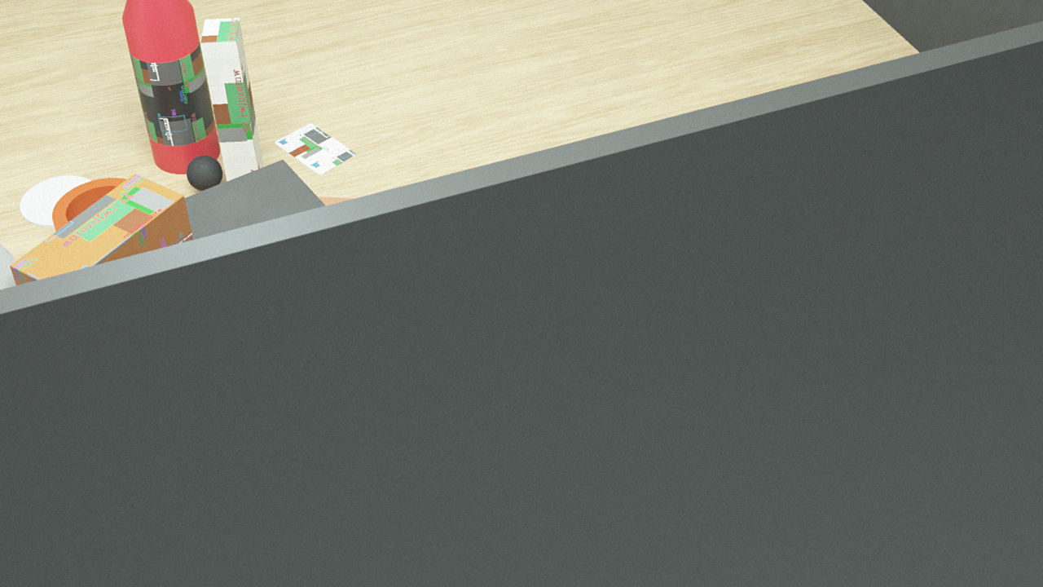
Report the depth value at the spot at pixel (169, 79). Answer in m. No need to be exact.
1.6 metres.
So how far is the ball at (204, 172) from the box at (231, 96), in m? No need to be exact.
0.1 metres.
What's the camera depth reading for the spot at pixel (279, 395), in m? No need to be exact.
0.9 metres.
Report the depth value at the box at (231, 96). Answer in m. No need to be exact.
1.6 metres.
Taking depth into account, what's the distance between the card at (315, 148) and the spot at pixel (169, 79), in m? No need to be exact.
0.2 metres.
